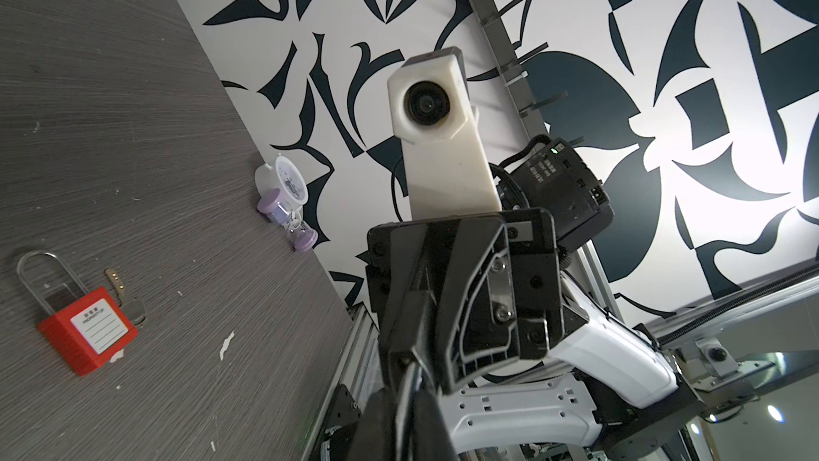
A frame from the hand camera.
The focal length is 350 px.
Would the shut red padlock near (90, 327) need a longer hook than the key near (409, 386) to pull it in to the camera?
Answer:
Yes
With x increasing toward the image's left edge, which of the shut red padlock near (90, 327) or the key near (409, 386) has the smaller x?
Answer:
The key
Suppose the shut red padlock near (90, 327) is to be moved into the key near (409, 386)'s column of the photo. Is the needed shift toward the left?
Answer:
No
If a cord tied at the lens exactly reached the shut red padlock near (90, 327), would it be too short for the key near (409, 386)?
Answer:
No
